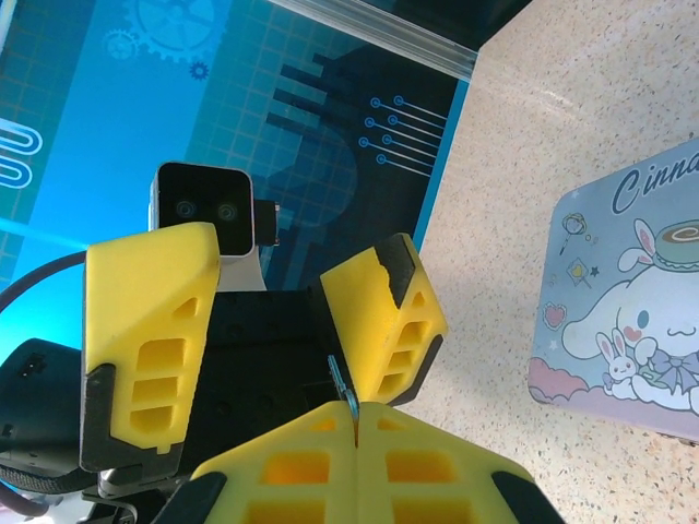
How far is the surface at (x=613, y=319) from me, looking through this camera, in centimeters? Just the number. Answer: 20.4
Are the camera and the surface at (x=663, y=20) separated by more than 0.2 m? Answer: yes
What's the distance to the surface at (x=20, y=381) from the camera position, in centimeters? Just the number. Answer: 19.0
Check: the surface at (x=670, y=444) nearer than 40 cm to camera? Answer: yes
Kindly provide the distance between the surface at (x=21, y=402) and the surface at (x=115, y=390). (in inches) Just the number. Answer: 5.0
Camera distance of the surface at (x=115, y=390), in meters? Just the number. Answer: 0.102
